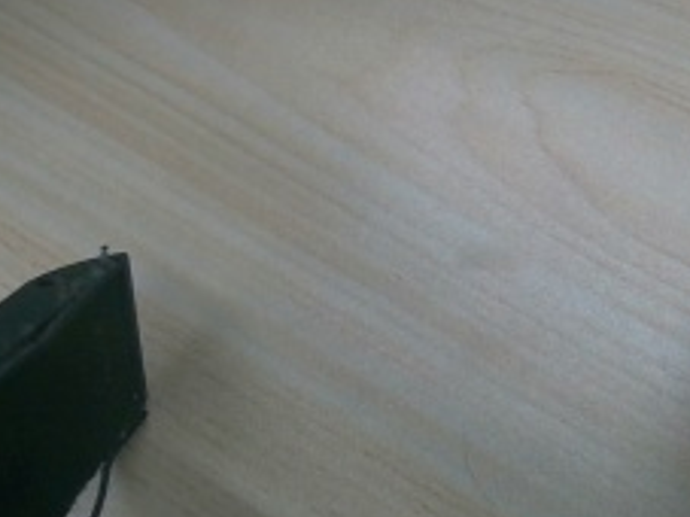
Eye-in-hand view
The camera is separated from pixel (x=536, y=101) by 11.8 centimetres.
In camera coordinates, pixel (x=348, y=360) has a depth of 10.1 centimetres.
Of pixel (x=256, y=92) and pixel (x=253, y=342), the one farther from the camera is pixel (x=256, y=92).
Along the camera's viewing axis, pixel (x=414, y=241) is 10.8 centimetres out.
In this image, the depth of pixel (x=503, y=226) is roughly 10.8 centimetres.
The range from the camera to pixel (x=417, y=104) is 12.0 centimetres.
